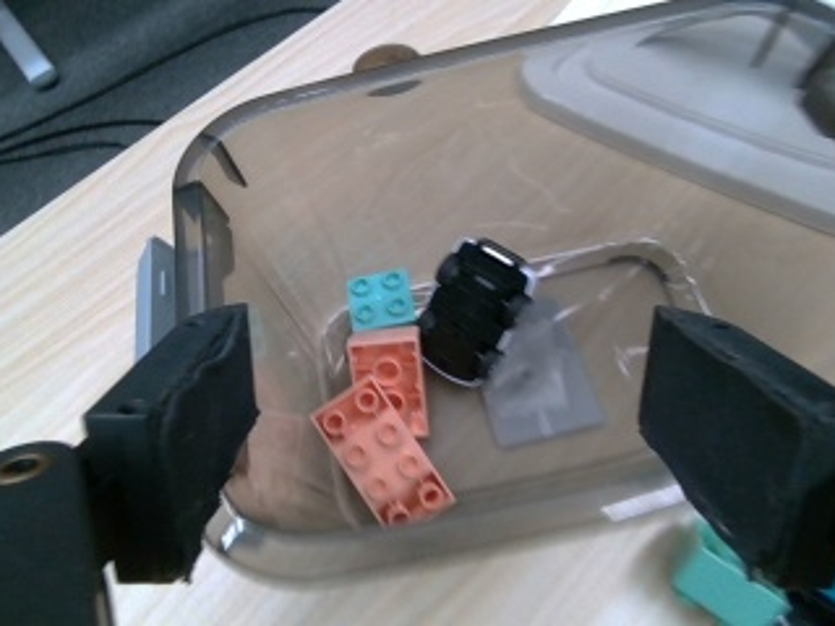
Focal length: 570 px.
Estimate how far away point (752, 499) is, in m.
0.075
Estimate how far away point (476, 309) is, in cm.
25.6
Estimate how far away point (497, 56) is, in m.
0.205
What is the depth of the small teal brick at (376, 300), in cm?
28.0
